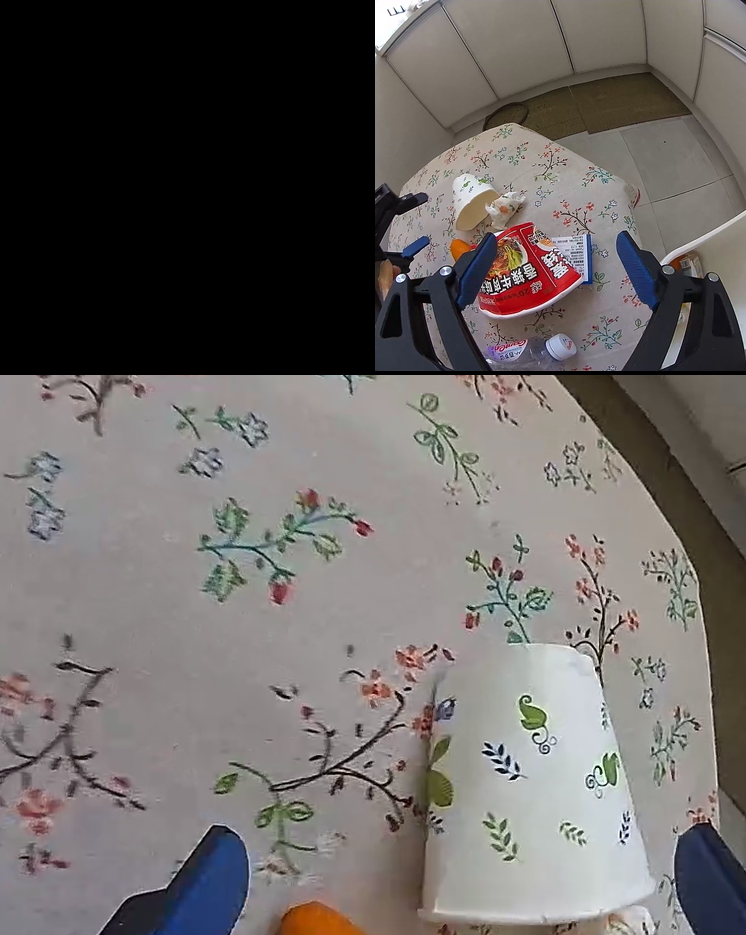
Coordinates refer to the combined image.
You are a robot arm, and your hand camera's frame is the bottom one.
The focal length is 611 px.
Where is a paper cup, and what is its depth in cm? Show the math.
Location: (524, 808)
Edge pixels: (539, 644), (539, 924)
Size in the image = 924 − 644 = 280 px
True size ≈ 8.3 cm
Distance = focal length × true size / size in the image = 611 × 8.3 / 280 = 18.1 cm
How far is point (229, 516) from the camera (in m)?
0.153
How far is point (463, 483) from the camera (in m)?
0.204
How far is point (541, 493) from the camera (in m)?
0.231
